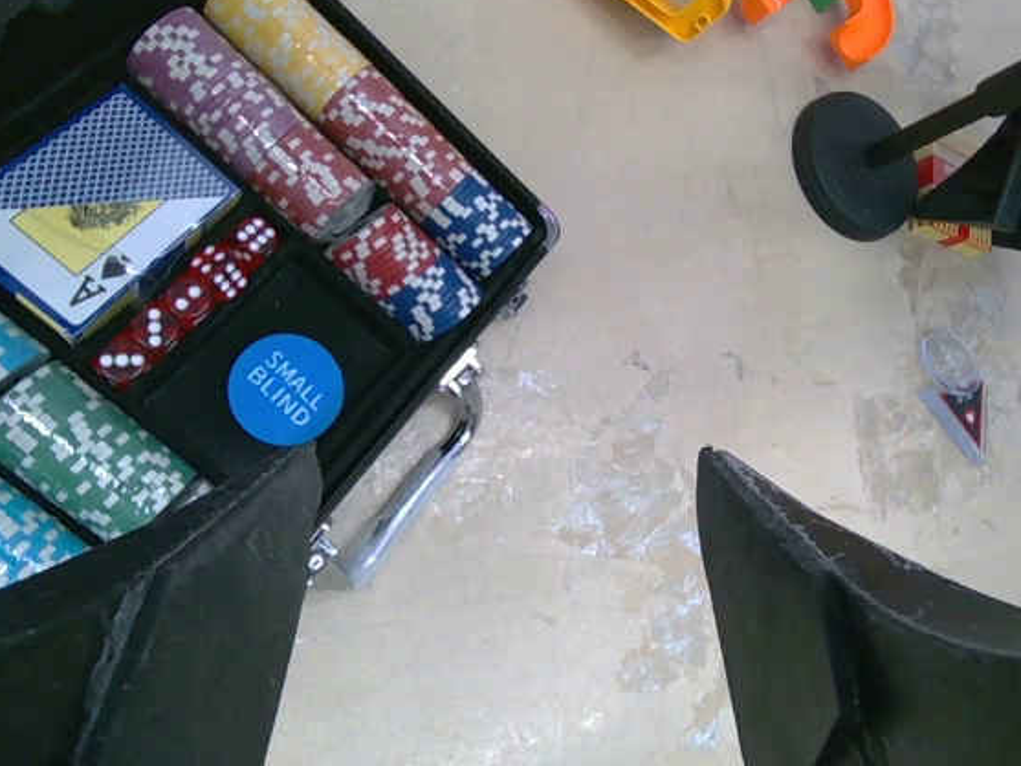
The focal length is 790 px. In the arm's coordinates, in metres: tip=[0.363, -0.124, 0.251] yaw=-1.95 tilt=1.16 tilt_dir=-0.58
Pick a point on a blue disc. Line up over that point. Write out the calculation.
Blue disc: at (286, 389)
Where the gripper would land: (303, 514)
Error right in the image ≈ -0.013 m
Error up in the image ≈ 0.053 m
Image right, in the arm's axes = (cos(yaw), sin(yaw)) = (cos(-1.95), sin(-1.95)) = (-0.370, -0.929)
Image up, in the arm's axes = (-sin(yaw), cos(yaw)) = (0.929, -0.370)
Move = error right × image right + error up × image up = -0.013 × (-0.370, -0.929) + 0.053 × (0.929, -0.370) = (0.054, -0.008) m
New position = tip + move = (0.363, -0.124) + (0.054, -0.008) = (0.417, -0.132) m
Distance to move = √(0.054² + (-0.008)²) = 0.055 m
Already lined up (within 0.02 m)? 0.055 ≥ 0.02, so no
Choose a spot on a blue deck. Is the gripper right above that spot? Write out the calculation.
Blue deck: at (87, 207)
Where the gripper would land: (303, 514)
Error right in the image ≈ -0.099 m
Error up in the image ≈ 0.113 m
Image right, in the arm's axes = (cos(yaw), sin(yaw)) = (cos(-1.95), sin(-1.95)) = (-0.370, -0.929)
Image up, in the arm's axes = (-sin(yaw), cos(yaw)) = (0.929, -0.370)
Move = error right × image right + error up × image up = -0.099 × (-0.370, -0.929) + 0.113 × (0.929, -0.370) = (0.142, 0.050) m
New position = tip + move = (0.363, -0.124) + (0.142, 0.050) = (0.505, -0.074) m
Distance to move = √(0.142² + 0.050²) = 0.151 m
Lined up (within 0.02 m)? 0.151 ≥ 0.02, so no
